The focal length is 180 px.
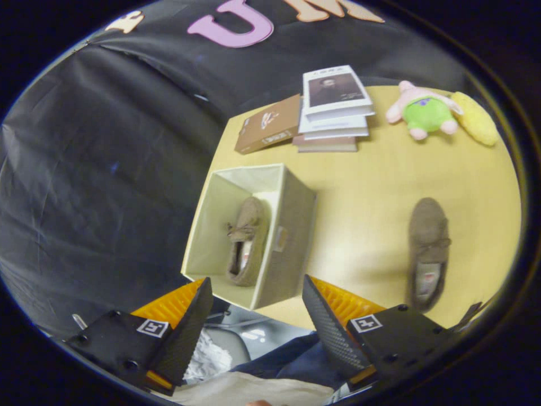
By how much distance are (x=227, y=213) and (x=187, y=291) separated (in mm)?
361

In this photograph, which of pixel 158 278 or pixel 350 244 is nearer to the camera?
pixel 350 244

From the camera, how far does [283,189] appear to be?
29.3cm

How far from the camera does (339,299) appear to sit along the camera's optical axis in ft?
0.328

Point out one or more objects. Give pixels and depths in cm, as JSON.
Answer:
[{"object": "beige storage box", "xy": [287, 237], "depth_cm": 30.8}, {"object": "wooden table", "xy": [372, 186], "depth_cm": 37.0}]

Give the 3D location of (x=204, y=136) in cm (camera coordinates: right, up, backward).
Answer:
(-34.5, 41.0, -87.7)

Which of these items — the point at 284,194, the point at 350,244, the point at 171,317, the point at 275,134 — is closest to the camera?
the point at 171,317

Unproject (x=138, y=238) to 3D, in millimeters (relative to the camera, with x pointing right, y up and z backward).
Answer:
(-570, -170, -638)

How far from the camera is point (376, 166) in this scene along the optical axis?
378 mm

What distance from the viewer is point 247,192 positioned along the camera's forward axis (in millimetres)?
523

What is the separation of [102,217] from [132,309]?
1.687ft

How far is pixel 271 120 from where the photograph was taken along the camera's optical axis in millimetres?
531

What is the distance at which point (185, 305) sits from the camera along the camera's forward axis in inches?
3.48

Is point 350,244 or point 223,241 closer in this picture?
point 350,244

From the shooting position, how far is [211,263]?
403mm

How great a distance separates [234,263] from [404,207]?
1.374ft

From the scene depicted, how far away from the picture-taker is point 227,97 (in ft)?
2.592

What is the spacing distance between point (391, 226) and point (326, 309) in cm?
31.2
